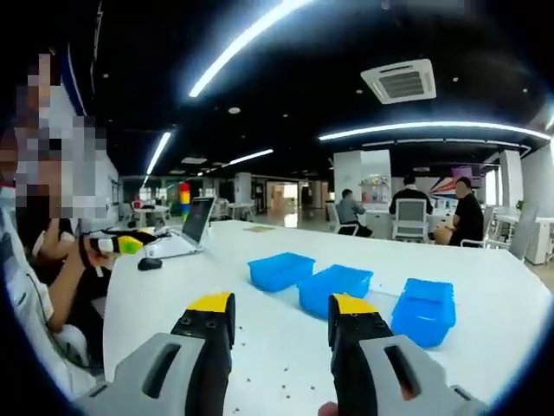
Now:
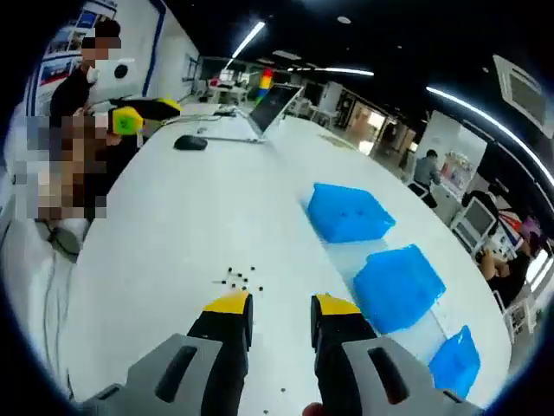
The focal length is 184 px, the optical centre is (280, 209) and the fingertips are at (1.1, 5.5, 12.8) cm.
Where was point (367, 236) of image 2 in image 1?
[298, 277]
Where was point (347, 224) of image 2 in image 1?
[277, 274]
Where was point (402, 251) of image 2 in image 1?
[325, 272]
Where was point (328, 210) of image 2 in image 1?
[264, 274]
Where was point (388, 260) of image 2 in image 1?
[314, 281]
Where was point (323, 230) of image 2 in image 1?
[266, 288]
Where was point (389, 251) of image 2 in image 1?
[313, 276]
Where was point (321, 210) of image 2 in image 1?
[259, 277]
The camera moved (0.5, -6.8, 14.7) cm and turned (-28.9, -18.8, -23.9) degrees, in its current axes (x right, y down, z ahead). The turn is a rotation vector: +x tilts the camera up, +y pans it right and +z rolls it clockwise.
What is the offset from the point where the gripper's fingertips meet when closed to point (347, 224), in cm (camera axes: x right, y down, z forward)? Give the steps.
Match in image 1: (277, 274)
Lens distortion: too large to triangulate
Depth by eye ~ 28.7 cm
Right of the camera ~ 10.9 cm
Down from the camera ~ 2.4 cm
Offset = (right, down, depth) - fingertips = (10.9, 2.4, 28.7) - (1.1, 5.5, 12.8) = (9.8, -3.1, 15.9) cm
If I closed now, would that point be between the fingertips? no
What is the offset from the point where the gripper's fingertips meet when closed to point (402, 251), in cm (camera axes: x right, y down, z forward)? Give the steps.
Match in image 1: (325, 272)
Lens distortion: significant, but it mostly cancels in the depth
Without the rotation = (325, 272) rotated by (28.9, 18.8, 23.9) degrees = (378, 207)
Disparity in y = 207 - 251 = -44 px
Pixels from centre = 207 - 209 = -2 px
Depth = (focal length * move down - pixels from centre * move ahead) / disparity = (184 * (-6.8) - (-2) * 14.7) / (-44) = (-1251.2 - (-29.4)) / (-44) = -1221.8 / (-44) = 27.8 cm
Right of the camera ~ 22.6 cm
Down from the camera ~ 7.8 cm
Offset = (right, down, depth) - fingertips = (22.6, 7.8, 27.8) - (1.1, 5.5, 12.8) = (21.5, 2.3, 15.0) cm
If I closed now, would that point be between the fingertips? no
